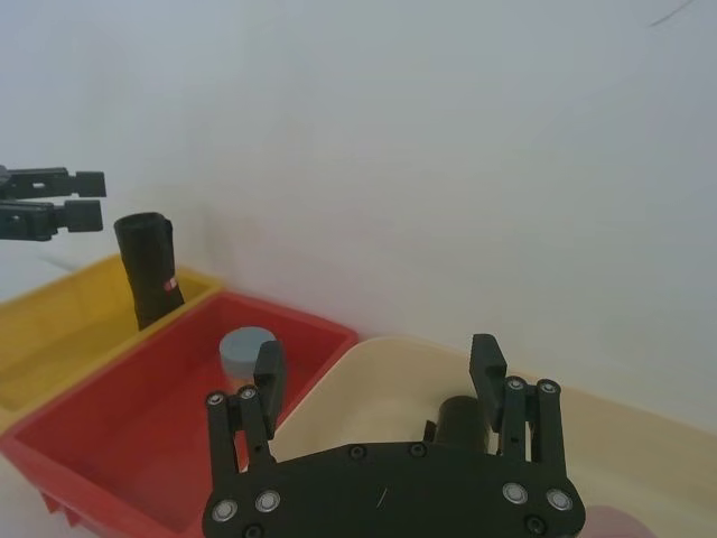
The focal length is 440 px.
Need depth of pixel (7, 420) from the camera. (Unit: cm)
roughly 32.2 centimetres
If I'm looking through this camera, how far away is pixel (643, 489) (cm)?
roughly 34.7 centimetres
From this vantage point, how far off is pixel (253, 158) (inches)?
roughly 17.4 inches
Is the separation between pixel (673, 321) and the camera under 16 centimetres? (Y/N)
N
